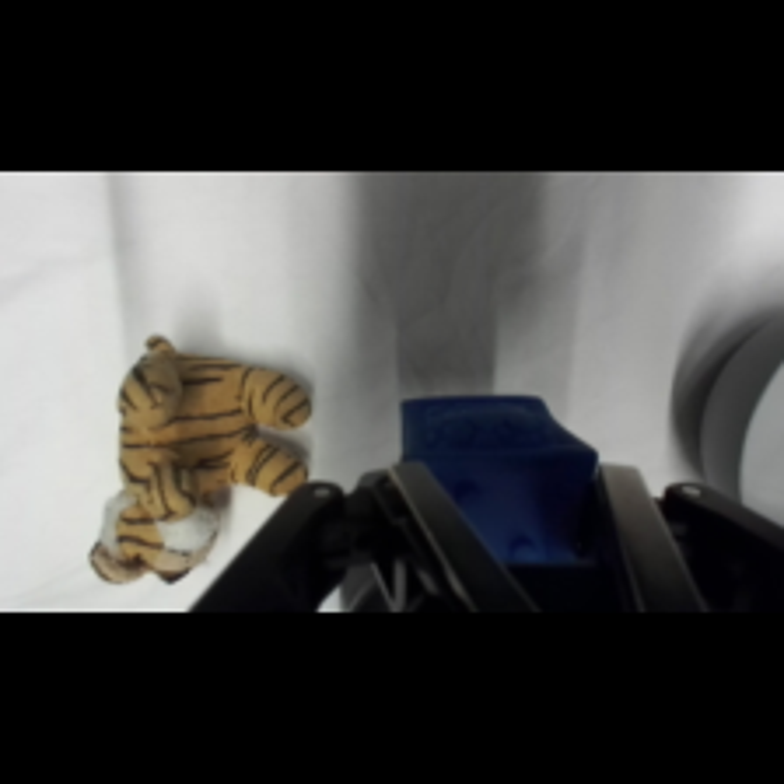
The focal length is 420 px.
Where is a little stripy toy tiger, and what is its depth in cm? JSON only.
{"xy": [190, 435], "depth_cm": 21.5}
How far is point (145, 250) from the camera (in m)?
0.24
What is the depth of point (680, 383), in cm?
26.0
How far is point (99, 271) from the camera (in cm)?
23.9
